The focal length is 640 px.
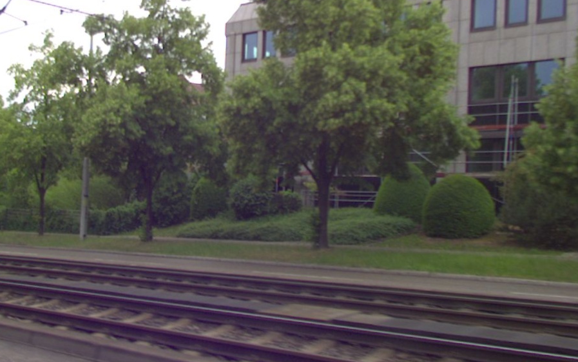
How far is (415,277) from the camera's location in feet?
59.4

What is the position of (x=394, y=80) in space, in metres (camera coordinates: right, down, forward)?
(3.04, -2.90, 20.26)

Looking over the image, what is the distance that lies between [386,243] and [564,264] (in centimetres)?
825

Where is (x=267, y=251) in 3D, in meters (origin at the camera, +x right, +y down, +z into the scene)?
(-0.80, 2.49, 23.66)

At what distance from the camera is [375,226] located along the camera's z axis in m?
28.0

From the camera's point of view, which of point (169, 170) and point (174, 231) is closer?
point (169, 170)

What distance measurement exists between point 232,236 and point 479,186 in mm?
10203

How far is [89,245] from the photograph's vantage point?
27.0 metres

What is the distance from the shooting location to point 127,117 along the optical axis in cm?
2260

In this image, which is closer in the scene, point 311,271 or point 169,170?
point 311,271

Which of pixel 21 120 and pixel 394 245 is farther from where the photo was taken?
pixel 21 120

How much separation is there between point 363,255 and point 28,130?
1599 centimetres

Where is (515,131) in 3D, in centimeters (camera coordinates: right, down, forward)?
(926, -200, 2958)

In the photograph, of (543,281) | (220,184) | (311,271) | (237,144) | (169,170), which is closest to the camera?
(543,281)

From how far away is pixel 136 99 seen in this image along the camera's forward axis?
23467 mm

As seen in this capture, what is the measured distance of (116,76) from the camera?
90.9ft

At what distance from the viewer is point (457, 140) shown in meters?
21.2

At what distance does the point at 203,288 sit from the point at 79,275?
11.3 ft

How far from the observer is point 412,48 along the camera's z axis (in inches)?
880

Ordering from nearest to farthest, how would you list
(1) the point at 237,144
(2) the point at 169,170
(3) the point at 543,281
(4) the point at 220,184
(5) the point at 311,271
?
(3) the point at 543,281
(5) the point at 311,271
(1) the point at 237,144
(2) the point at 169,170
(4) the point at 220,184

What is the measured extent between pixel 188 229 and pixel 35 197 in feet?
28.0

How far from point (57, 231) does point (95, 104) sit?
13661mm

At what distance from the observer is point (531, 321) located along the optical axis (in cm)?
953
